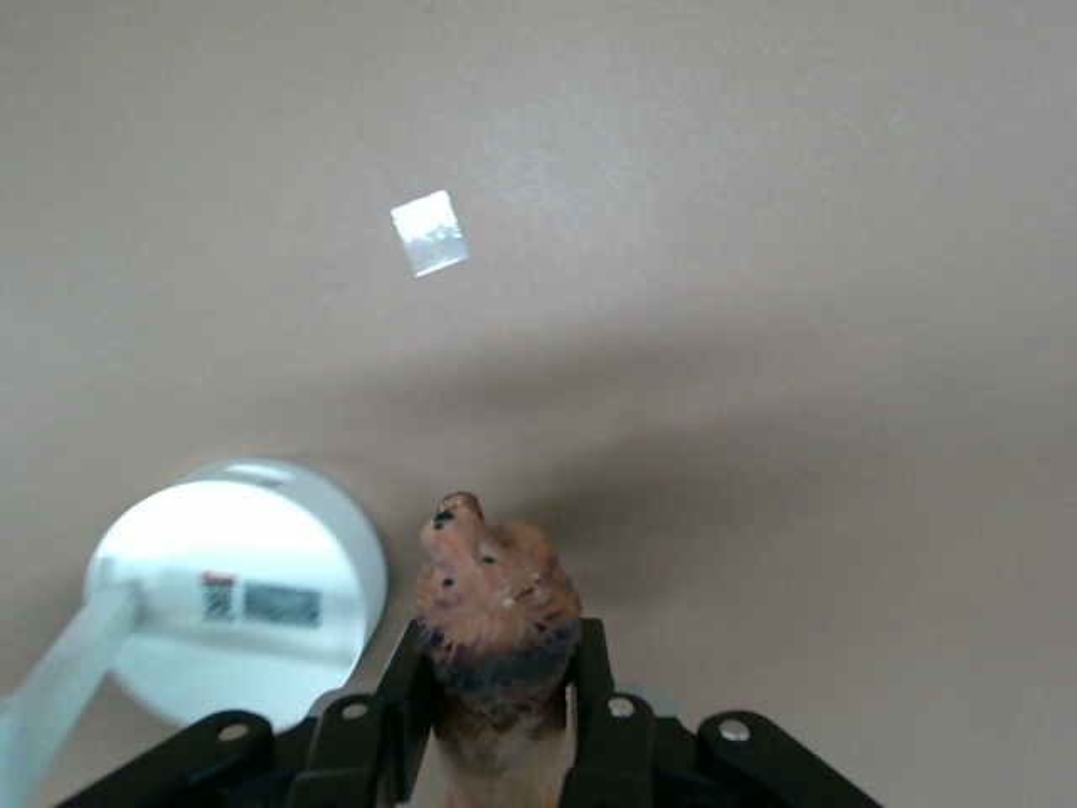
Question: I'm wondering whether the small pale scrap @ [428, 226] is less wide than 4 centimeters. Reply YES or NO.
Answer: YES.

